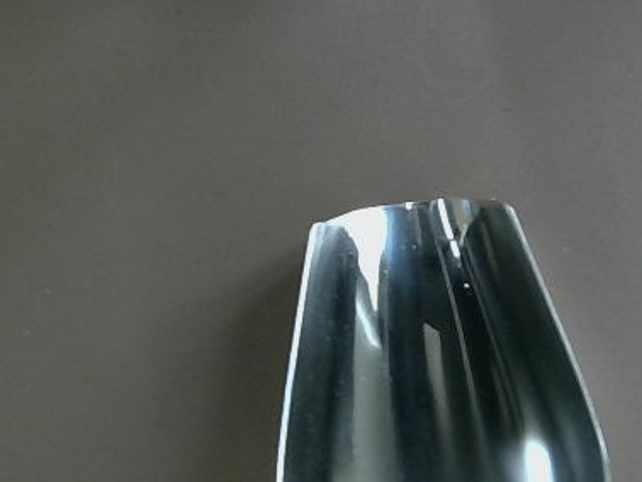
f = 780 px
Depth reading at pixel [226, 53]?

Depth: 313 millimetres.

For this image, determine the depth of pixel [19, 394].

Estimated at 299 millimetres.

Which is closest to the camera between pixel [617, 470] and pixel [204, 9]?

The closer one is pixel [617, 470].

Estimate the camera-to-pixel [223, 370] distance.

The depth is 287 millimetres.

